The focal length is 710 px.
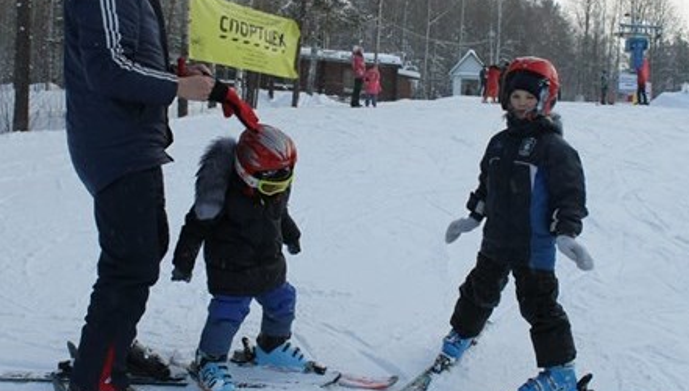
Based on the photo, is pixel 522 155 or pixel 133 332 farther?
pixel 522 155

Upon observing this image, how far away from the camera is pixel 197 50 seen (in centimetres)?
1226

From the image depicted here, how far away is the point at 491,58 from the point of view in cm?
5195

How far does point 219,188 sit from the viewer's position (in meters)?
3.02

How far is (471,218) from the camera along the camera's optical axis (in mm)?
3701

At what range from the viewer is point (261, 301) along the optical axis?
3.34 m

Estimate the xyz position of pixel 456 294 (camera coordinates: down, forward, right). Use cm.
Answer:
(69, 502, 79)

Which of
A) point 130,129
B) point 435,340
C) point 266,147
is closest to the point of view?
point 130,129

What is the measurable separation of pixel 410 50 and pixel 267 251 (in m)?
49.7

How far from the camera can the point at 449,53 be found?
54574 mm

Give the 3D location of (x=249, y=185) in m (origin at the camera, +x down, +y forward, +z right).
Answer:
(-0.04, 3.09, -0.41)

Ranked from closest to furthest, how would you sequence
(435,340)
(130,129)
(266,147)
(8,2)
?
(130,129) → (266,147) → (435,340) → (8,2)

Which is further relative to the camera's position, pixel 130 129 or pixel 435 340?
pixel 435 340

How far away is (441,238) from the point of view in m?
6.56

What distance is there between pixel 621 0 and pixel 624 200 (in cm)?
6493

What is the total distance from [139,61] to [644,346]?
326cm

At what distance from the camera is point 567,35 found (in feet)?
214

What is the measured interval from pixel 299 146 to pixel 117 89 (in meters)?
8.38

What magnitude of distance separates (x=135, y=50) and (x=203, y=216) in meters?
0.80

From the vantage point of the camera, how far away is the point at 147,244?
2.64 meters

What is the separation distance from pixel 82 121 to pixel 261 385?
1.43m

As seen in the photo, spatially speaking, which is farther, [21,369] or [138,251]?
[21,369]

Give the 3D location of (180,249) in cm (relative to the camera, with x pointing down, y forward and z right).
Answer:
(23, 304, -70)
